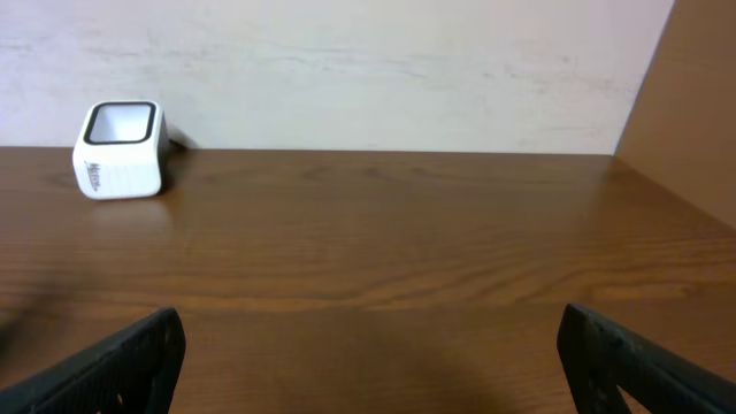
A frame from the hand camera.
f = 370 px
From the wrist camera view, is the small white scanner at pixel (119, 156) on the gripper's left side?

yes

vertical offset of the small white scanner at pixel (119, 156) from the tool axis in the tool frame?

Shift 5.3 centimeters down.

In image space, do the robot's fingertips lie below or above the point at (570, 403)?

The robot's fingertips appear above the point at (570, 403) in the picture.

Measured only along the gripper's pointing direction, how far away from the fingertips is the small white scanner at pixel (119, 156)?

The small white scanner at pixel (119, 156): 33.2 centimeters.

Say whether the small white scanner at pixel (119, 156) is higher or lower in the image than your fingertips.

In the image, the small white scanner at pixel (119, 156) appears higher than the fingertips.

